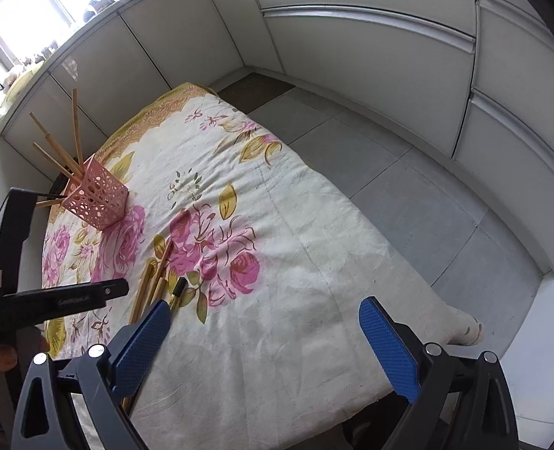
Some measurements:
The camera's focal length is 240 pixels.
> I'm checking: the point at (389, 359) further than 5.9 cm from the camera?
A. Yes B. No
A
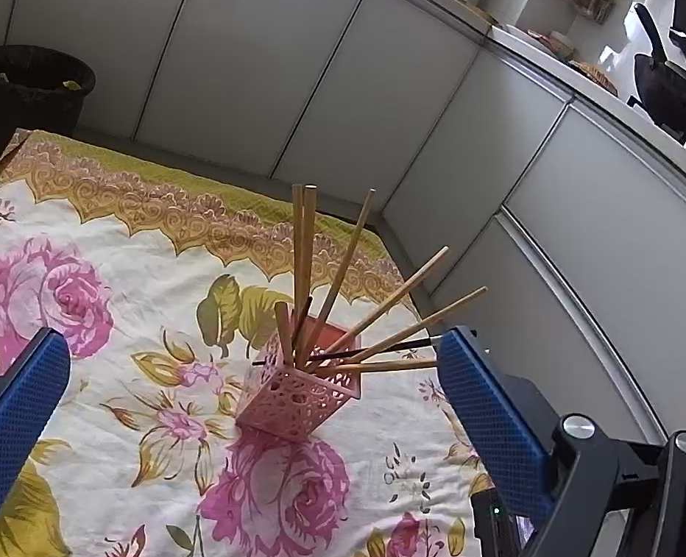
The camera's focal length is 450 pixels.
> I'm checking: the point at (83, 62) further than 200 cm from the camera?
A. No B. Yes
A
